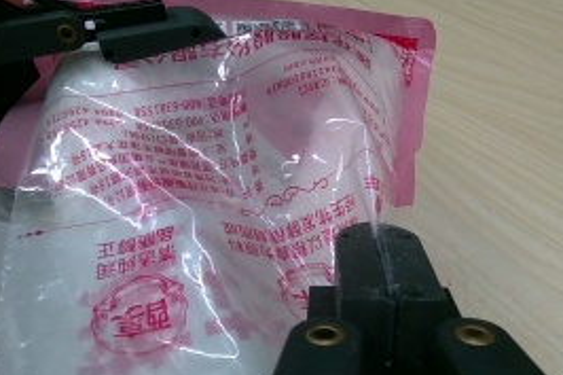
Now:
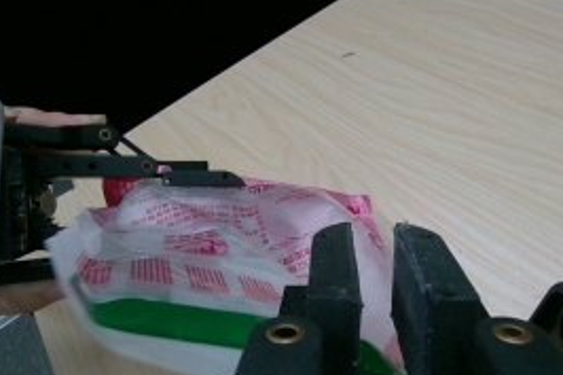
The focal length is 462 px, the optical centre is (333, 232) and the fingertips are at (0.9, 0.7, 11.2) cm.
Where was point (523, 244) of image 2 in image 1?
[561, 203]
